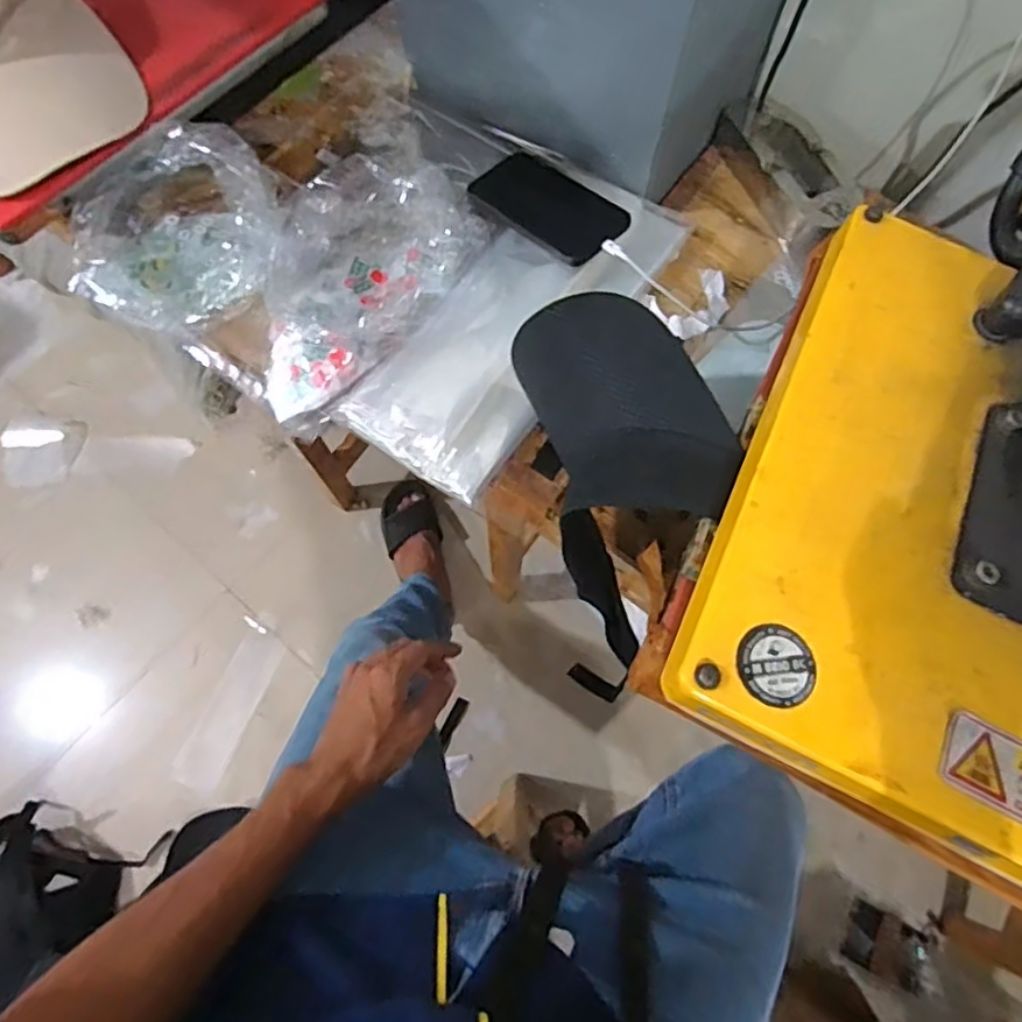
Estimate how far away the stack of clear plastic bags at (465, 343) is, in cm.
63.0
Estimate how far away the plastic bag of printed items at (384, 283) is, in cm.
63.0
